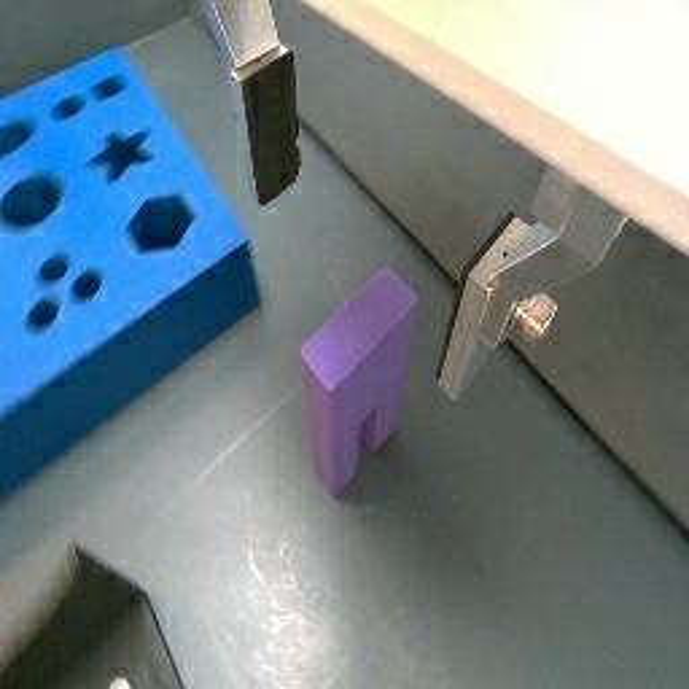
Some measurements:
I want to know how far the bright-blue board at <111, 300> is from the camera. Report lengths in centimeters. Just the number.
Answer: 25.0
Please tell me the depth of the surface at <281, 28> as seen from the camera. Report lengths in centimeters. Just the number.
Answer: 40.7
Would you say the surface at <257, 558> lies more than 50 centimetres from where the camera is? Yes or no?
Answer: no
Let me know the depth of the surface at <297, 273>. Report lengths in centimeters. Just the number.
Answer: 32.3
